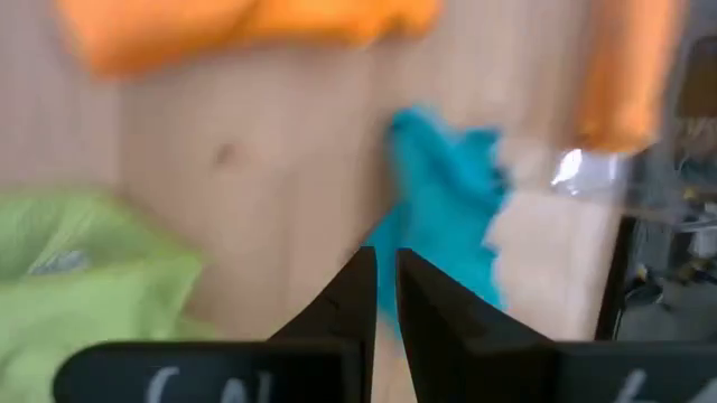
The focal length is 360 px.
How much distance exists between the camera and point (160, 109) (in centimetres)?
18.6

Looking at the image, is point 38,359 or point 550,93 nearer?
point 38,359

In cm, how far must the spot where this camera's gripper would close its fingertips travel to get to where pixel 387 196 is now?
16.1

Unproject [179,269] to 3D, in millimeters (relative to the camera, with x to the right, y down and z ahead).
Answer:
(-92, 34, 186)

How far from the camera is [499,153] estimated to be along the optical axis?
1.047ft

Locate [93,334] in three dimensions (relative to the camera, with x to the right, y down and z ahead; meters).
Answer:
(-0.110, 0.054, 0.149)

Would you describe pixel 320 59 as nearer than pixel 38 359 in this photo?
No

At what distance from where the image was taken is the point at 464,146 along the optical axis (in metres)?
0.28

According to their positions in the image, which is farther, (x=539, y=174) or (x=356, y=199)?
(x=539, y=174)

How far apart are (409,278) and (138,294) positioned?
0.416 feet

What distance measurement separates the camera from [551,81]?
13.19 inches

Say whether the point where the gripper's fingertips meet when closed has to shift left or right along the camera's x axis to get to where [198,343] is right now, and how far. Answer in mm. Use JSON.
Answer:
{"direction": "left", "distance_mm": 26}

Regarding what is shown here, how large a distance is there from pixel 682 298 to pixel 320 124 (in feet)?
1.69

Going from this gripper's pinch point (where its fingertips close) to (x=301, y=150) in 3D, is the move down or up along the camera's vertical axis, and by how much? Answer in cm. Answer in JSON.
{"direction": "up", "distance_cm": 5.1}

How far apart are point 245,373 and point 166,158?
0.19 metres

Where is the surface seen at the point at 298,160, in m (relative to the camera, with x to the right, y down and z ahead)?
(-0.038, -0.026, 0.229)

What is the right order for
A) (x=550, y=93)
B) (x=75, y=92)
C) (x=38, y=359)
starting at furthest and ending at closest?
(x=550, y=93), (x=75, y=92), (x=38, y=359)

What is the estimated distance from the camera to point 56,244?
155mm

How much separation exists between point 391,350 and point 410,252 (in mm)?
232

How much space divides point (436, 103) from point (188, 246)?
196mm

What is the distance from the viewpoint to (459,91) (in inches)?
11.12

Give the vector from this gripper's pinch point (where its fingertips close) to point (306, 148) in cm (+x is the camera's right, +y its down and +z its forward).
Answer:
(-4.4, -5.3, 12.0)

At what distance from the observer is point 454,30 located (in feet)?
0.88

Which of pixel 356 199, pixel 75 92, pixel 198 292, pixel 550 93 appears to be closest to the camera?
pixel 75 92

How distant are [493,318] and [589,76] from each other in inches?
14.53

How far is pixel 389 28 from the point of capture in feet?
0.77

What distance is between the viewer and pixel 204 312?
0.22 metres
